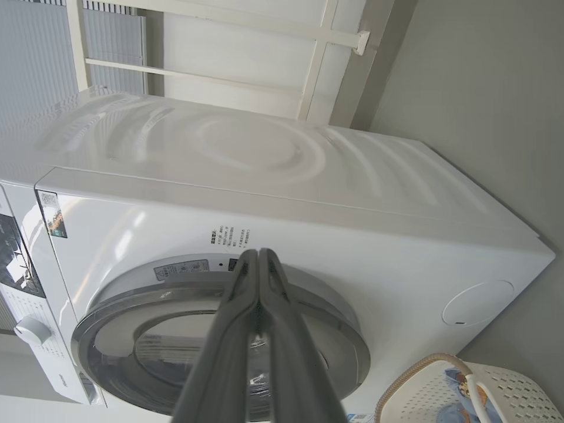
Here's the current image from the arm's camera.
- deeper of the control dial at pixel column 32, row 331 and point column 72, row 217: The control dial at pixel column 32, row 331.
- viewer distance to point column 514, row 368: 46.9 cm.
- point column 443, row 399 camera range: 53.6 cm.
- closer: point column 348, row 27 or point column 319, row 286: Point column 319, row 286.
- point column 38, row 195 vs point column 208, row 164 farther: Point column 208, row 164.
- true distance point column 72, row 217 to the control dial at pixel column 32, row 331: 27.1 cm.
